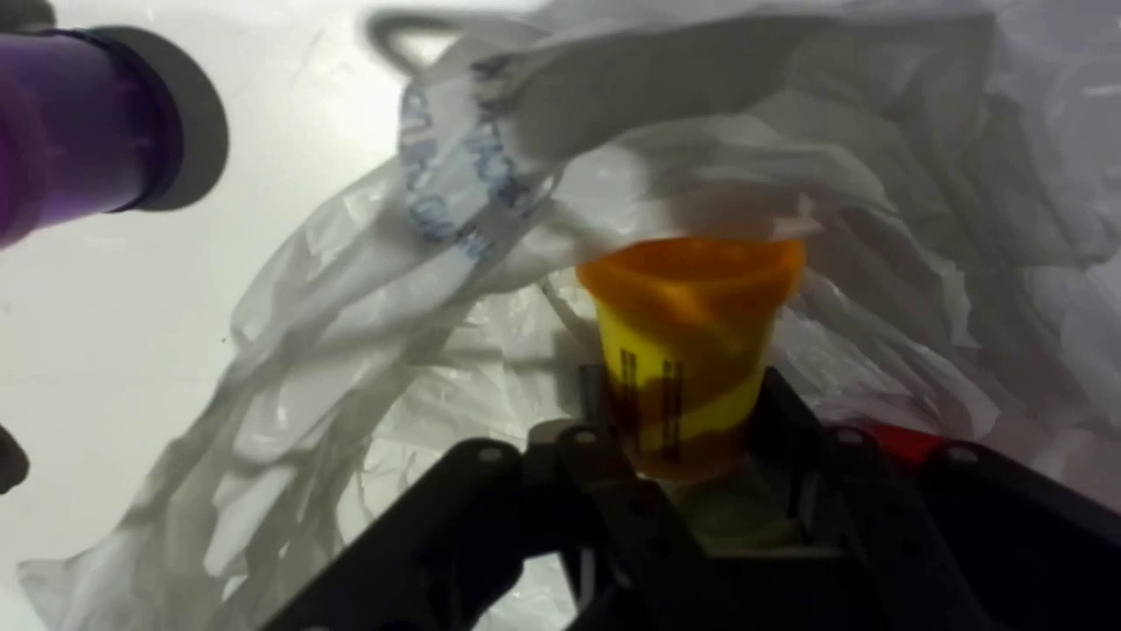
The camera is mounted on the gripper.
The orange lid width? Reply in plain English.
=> The orange lid is roughly 1.8 cm across.
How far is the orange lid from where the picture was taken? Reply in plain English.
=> The camera's distance to the orange lid comes out to 12.6 cm.
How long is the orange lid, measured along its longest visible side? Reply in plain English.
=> The longest side of the orange lid is approximately 4.4 cm.
